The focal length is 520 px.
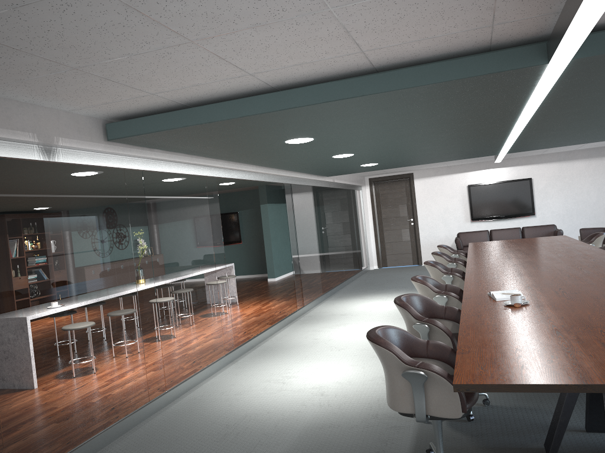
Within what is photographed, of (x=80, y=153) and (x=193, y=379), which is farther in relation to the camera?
(x=193, y=379)

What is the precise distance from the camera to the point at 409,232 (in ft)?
39.8

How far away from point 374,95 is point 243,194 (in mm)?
10478

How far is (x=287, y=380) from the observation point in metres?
4.48

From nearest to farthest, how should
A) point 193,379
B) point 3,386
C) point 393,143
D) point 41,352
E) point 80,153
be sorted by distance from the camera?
point 3,386 < point 41,352 < point 80,153 < point 193,379 < point 393,143

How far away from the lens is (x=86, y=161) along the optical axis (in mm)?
3541

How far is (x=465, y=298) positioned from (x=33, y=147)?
290cm

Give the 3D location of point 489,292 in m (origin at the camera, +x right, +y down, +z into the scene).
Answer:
(1.28, 0.46, 3.60)

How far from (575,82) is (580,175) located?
8.68 metres

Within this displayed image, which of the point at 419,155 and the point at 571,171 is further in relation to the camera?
the point at 571,171

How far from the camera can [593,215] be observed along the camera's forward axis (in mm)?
10906

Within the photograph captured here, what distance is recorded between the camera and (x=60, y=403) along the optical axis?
3154 mm

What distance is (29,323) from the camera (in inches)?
118

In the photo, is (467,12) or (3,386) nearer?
(467,12)

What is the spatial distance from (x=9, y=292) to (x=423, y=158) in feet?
19.2

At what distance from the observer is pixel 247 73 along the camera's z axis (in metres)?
2.89

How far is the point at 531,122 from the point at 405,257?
752 centimetres

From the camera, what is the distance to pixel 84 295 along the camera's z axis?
3427 millimetres

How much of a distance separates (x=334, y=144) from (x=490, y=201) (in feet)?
24.4

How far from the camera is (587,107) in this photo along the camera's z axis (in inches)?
170

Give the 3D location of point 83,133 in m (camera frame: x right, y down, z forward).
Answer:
(-1.44, -0.61, 3.43)

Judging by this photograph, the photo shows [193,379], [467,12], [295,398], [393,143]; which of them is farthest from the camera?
[393,143]

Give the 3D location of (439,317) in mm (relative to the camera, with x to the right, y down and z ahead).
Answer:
(948, 632, 3630)
